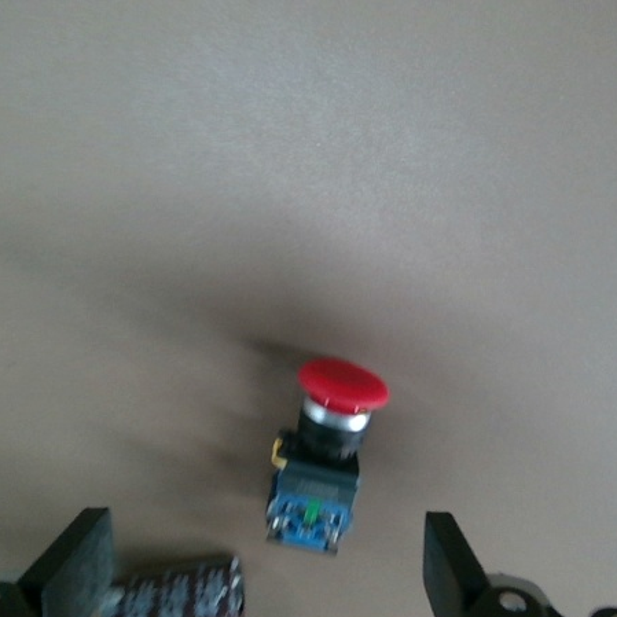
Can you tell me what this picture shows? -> A red mushroom-shaped push button with a black and blue base lies on a plain greyish surface, with dark gripper fingers and a dark wrapped object with pale lettering at the bottom edge.
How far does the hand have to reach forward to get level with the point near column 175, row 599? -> 7.1 cm.
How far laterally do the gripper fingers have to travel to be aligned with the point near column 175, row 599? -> Left 5.0 cm.
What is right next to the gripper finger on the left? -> A dark object with pale lettering
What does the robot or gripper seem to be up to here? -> It may be reaching to pick up the push button, though a single photo can't confirm that.
